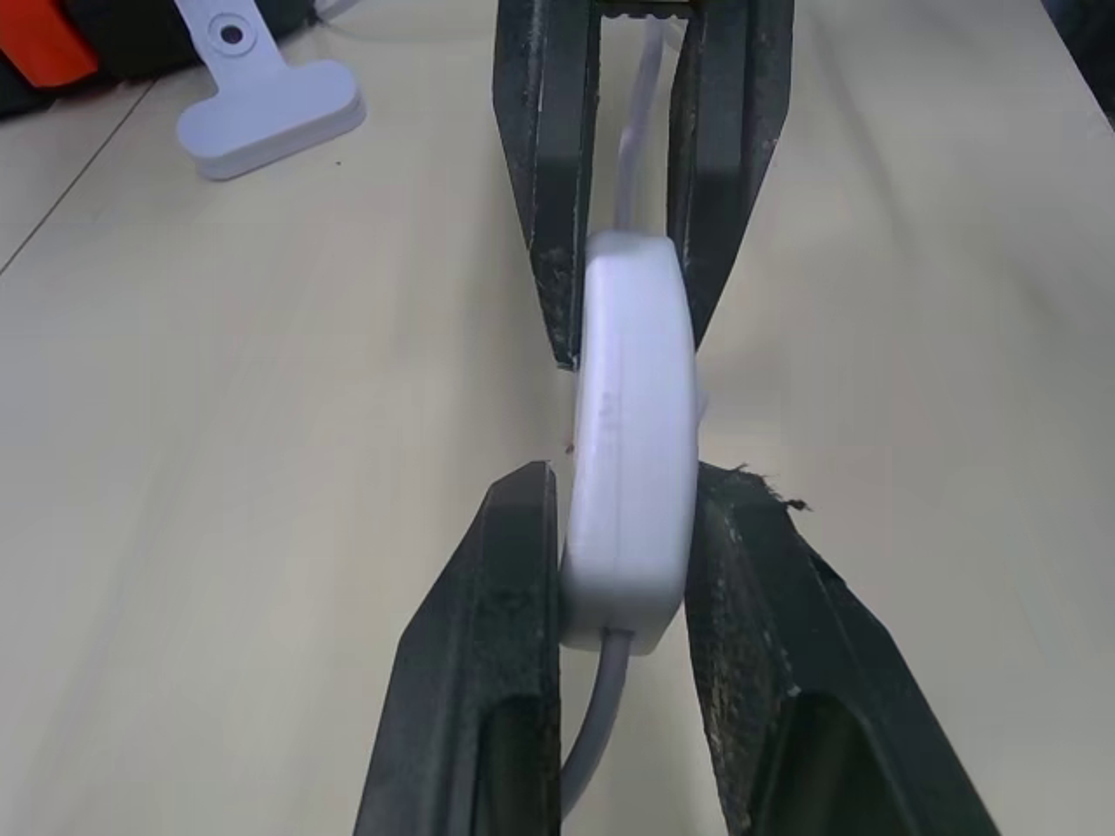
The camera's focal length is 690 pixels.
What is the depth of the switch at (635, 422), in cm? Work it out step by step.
Real span ~ 1.4 cm
Opposite edges: (577, 418), (697, 428)
Apparent span = sqrt((697 - 577)**2 + (428 - 418)**2) = 120 px
Distance = focal length * real span / apparent span = 690 * 1.4 / 120 = 8.0 cm
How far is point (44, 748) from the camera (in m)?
0.159
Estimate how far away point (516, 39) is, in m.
0.103
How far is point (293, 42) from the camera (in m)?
0.332
